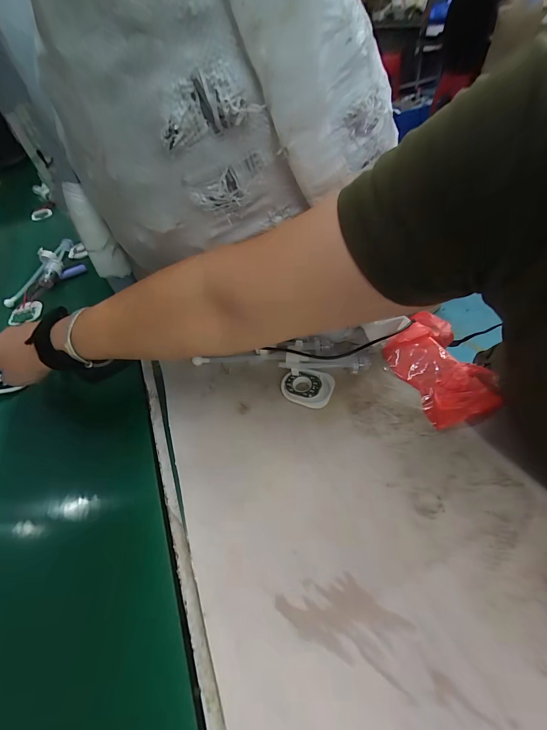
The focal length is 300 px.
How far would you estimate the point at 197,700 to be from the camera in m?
0.206

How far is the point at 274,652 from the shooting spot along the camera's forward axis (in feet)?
0.681

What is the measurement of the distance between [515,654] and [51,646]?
2.208ft

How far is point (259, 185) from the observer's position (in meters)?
0.222

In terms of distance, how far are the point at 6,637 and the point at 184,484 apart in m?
0.524

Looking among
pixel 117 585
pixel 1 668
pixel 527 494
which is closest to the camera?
pixel 527 494

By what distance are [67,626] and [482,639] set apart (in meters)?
0.657

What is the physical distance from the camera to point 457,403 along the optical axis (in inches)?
11.91

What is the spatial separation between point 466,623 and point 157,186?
379 millimetres

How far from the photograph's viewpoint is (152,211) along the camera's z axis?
9.28 inches

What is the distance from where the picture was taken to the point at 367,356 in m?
0.346

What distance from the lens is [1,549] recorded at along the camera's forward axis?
1.844ft

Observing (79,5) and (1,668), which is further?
(1,668)

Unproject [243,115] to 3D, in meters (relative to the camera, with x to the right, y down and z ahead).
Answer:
(-0.018, -0.149, 0.181)

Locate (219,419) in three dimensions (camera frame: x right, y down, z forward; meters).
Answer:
(-0.061, 0.061, 0.339)

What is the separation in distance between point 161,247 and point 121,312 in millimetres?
68

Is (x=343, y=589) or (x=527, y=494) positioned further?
(x=527, y=494)

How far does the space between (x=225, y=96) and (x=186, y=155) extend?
0.041 metres

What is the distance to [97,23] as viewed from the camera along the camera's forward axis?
159mm

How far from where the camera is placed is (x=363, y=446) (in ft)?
0.973

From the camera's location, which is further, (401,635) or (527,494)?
(527,494)

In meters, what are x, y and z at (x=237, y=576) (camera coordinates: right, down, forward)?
(-0.028, 0.165, 0.236)

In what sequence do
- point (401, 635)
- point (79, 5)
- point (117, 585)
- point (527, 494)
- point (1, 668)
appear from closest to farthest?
point (79, 5) → point (401, 635) → point (527, 494) → point (1, 668) → point (117, 585)
